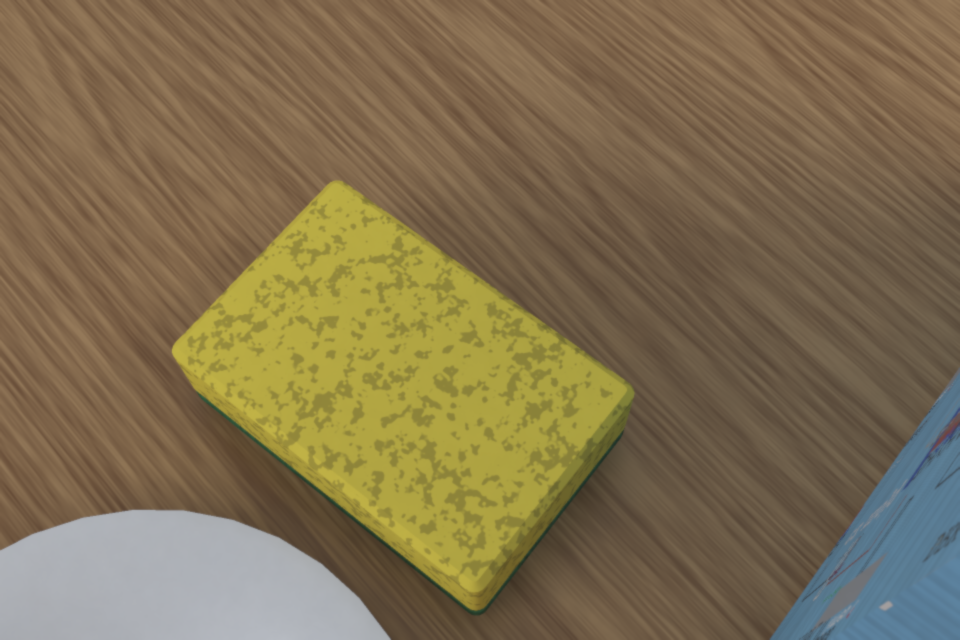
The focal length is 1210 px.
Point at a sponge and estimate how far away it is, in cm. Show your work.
Position in the image: (407, 392)
Edges: (250, 265), (564, 510)
Size in pixels = sqrt((564 - 250)**2 + (510 - 265)**2) = 398 px
Actual size ~ 10.0 cm
Depth = focal length * actual size / size in pixels = 1210 * 10.0 / 398 = 30.4 cm
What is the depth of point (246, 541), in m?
0.294
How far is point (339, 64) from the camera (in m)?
0.371
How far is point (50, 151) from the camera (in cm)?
35.9
